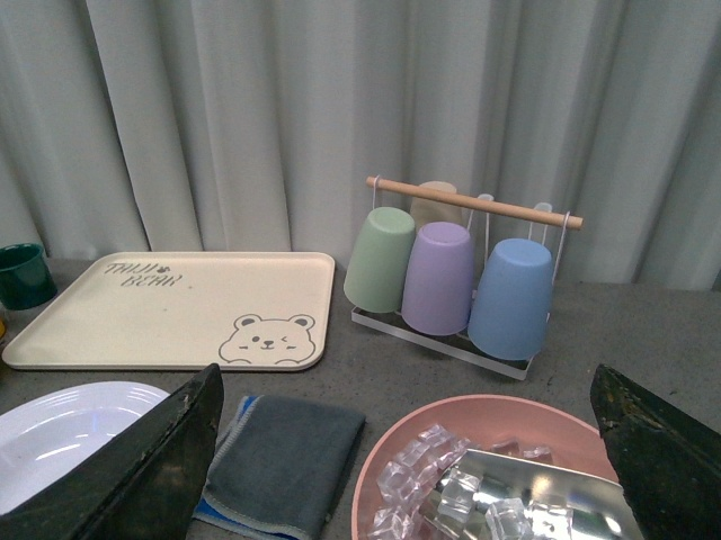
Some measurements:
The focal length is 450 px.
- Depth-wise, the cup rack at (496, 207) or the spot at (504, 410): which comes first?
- the spot at (504, 410)
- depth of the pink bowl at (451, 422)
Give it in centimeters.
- roughly 34.2 centimetres
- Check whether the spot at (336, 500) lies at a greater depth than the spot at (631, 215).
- nope
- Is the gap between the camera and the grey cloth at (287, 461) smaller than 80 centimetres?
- yep
